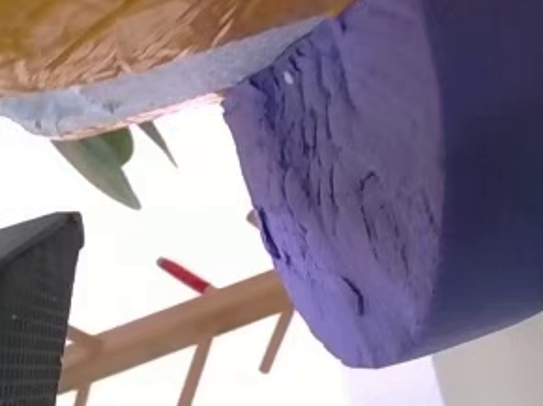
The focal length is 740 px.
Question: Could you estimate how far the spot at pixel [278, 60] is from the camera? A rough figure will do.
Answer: 10 cm

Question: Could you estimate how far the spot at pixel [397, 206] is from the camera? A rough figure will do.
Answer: 8 cm

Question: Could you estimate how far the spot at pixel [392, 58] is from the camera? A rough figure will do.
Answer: 7 cm

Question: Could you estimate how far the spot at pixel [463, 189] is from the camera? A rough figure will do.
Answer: 7 cm

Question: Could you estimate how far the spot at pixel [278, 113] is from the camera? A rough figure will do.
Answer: 10 cm

